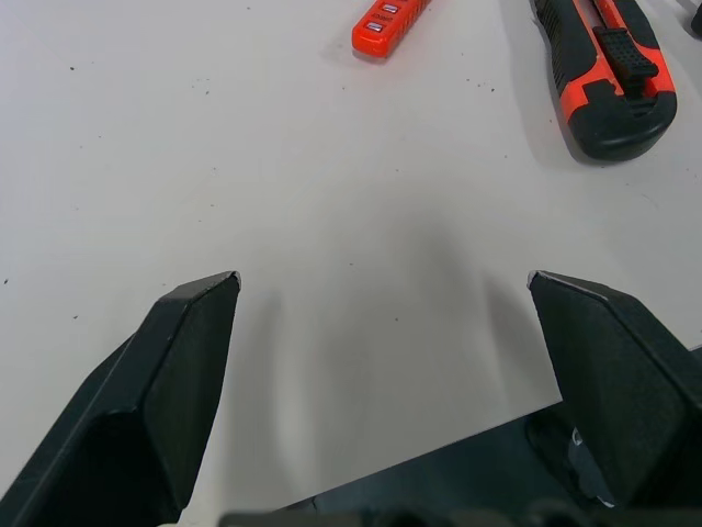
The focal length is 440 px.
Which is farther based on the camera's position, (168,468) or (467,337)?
(467,337)

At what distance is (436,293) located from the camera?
0.469ft

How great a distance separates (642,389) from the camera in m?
0.064

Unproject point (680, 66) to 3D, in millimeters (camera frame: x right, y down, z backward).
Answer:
(133, -80, -173)

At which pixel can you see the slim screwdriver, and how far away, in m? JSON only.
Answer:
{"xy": [386, 24], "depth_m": 0.179}

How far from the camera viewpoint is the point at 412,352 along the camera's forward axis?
0.447 feet

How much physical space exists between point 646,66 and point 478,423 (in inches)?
5.48

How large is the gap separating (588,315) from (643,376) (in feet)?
0.052

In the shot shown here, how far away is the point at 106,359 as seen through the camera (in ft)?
0.217

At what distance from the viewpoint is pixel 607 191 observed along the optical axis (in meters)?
0.153

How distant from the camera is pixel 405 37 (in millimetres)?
191

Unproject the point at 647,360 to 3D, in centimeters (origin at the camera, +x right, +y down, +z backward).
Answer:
(4.4, 1.4, -6.4)

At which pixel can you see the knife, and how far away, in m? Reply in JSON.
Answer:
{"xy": [606, 68], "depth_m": 0.156}

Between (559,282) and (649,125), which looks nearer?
(559,282)

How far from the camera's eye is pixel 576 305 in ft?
0.271

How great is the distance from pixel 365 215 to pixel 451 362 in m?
0.059

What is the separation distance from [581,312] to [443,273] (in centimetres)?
6.6

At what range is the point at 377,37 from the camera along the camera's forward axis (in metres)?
0.176

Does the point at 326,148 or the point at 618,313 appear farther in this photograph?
the point at 326,148
